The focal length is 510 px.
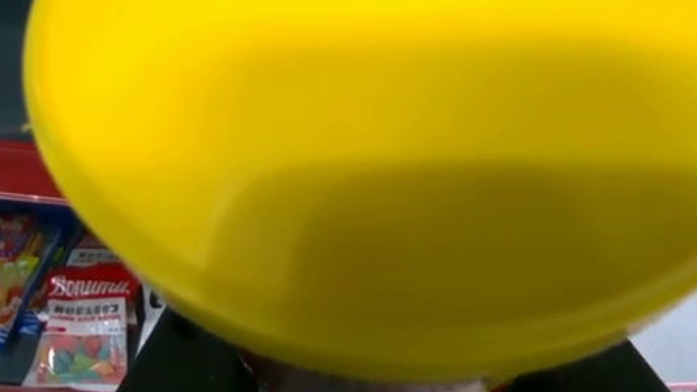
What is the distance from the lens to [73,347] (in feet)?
2.12

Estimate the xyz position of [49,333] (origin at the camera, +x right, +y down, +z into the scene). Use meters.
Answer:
(-0.391, 0.180, 0.650)

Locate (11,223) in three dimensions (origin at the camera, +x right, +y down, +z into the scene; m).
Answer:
(-0.496, 0.040, 0.734)

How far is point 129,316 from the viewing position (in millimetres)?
673

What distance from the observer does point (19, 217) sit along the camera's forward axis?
2.447 feet

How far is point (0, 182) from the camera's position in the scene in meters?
0.33

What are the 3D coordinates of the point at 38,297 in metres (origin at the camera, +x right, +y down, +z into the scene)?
(-0.424, 0.139, 0.682)

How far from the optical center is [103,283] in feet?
2.24

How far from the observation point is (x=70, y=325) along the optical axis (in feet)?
2.15

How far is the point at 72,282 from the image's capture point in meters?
0.69

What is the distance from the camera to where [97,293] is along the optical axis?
67.8 centimetres

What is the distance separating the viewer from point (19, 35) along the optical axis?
1.374 feet
